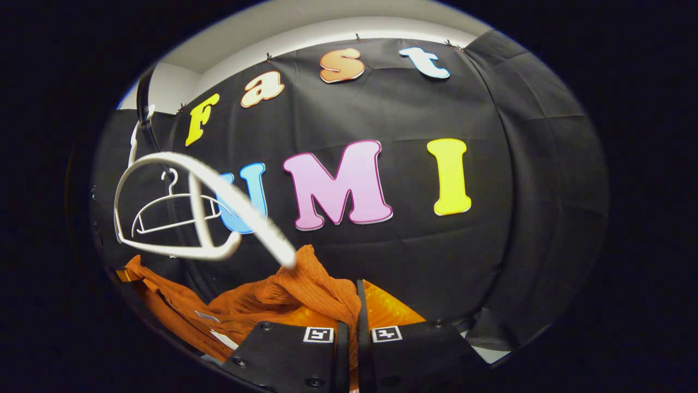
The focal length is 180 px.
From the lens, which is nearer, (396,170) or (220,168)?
(396,170)

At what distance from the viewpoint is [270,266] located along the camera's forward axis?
2.021 ft

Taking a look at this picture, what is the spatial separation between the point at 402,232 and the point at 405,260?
0.121 metres

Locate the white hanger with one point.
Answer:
[179,207]

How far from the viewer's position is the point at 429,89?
1.628ft

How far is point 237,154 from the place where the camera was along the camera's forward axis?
0.593 metres

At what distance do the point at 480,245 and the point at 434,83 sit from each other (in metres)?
0.768

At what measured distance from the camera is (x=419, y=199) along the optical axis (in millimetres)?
536

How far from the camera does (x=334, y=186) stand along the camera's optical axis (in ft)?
1.836

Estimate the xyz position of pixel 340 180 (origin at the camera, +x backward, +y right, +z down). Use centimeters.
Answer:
(-55.5, -3.0, -7.3)

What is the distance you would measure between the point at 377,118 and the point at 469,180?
16.11 inches

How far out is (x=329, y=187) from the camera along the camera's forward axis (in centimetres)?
56.2

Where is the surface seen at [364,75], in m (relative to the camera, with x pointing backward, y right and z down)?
(-0.516, 0.057, -0.557)

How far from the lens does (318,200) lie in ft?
1.874

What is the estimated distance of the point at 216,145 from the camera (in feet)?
1.958

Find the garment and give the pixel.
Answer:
(283,297)

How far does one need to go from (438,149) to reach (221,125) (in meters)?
0.937

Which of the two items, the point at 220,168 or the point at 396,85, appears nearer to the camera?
the point at 396,85
